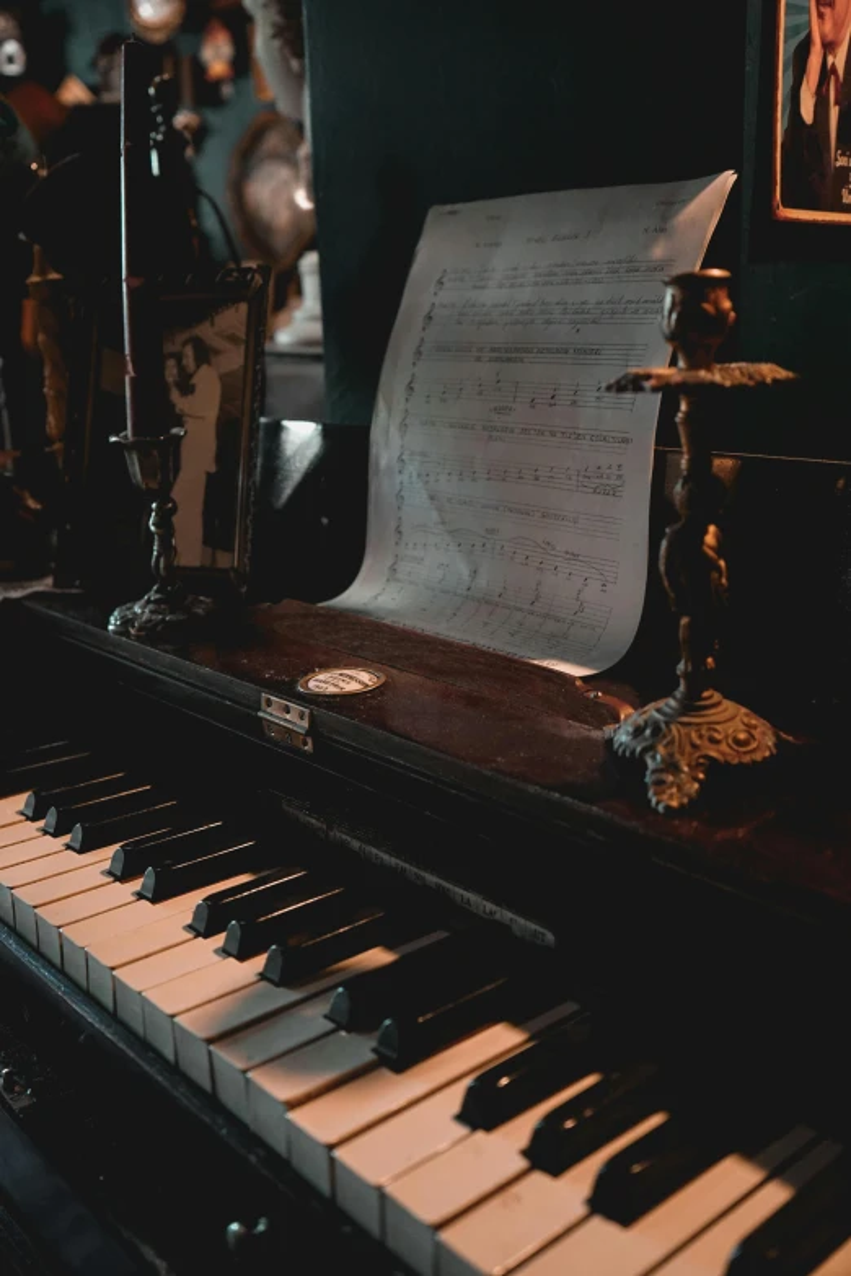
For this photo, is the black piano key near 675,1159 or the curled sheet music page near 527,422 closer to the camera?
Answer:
the black piano key
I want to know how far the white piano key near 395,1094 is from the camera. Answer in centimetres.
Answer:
around 74.8 cm
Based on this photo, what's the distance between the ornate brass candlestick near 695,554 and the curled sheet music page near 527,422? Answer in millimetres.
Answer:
around 250 mm
